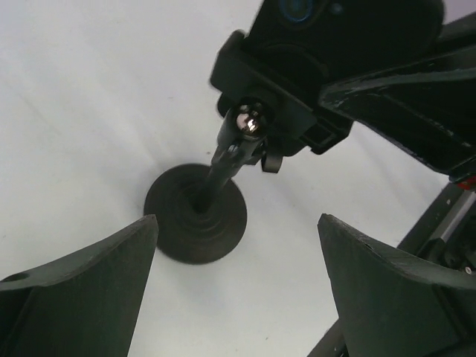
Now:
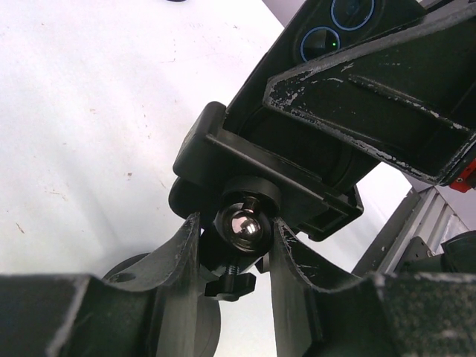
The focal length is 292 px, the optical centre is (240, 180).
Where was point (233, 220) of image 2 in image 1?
on the gripper
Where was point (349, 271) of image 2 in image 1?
[411, 227]
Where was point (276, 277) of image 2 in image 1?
on the gripper
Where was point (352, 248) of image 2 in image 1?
[414, 205]
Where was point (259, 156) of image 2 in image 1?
moved
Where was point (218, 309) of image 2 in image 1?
on the gripper
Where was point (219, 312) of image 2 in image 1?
on the gripper
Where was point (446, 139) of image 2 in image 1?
moved
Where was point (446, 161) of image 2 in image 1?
moved
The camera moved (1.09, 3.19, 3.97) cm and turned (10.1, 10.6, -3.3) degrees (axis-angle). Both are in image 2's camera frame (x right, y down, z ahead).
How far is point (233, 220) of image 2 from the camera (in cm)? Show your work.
Same point in image 1: it moves with the camera, so can't triangulate
Depth ≈ 12.5 cm
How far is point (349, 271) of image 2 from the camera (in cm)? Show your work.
Same point in image 1: (411, 227)
Lens distortion: small
Corrected for the turn = (411, 227) rotated by (-10.1, -10.6, 3.3) degrees = (346, 284)
Shift in y = 284 - 271 = 13 px
Pixels from centre = 284 - 180 = 104 px
Depth = (focal length × move down - pixels from centre × move ahead) / shift = (292 × 3.19 - 104 × 3.97) / 13 = (931.48 - 412.88) / 13 = 518.6 / 13 = 39.9 cm
